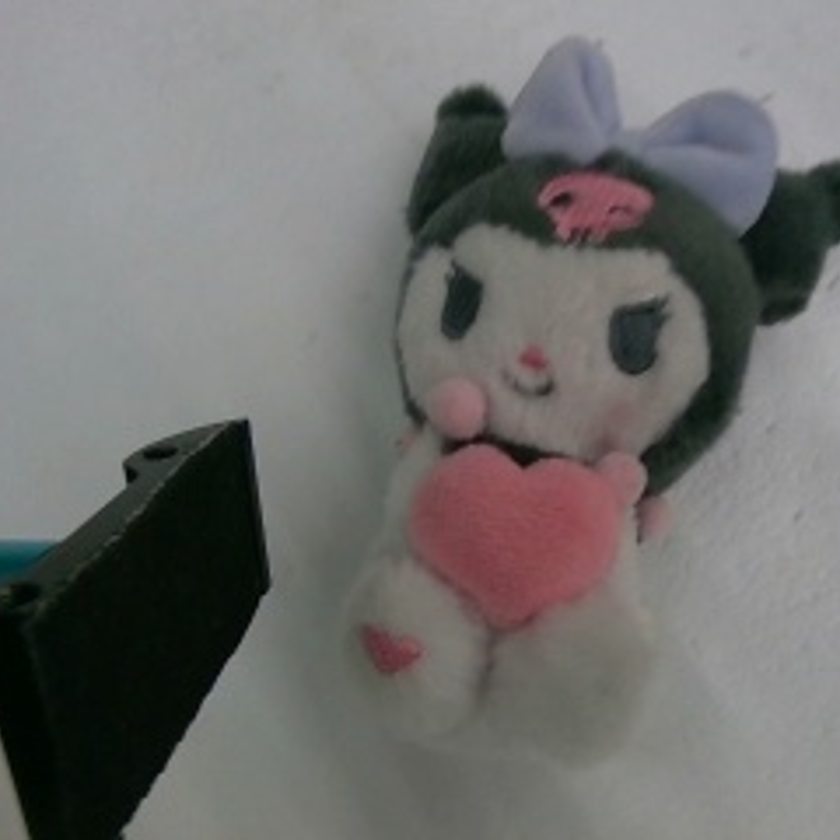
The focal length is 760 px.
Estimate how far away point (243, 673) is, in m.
0.147
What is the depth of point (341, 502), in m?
0.157
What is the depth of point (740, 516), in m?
0.162
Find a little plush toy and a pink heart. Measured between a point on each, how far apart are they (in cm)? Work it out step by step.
Little plush toy: at (617, 243), depth ≈ 12.1 cm
Pink heart: at (516, 530), depth ≈ 10.8 cm
Offset in the image plane ≈ 4.6 cm
Depth offset = 12.1 − 10.8 = 1.3 cm
Straight-line distance = √(offset in the image plane² + depth offset²) = √(4.6² + 1.3²) = 4.8 cm
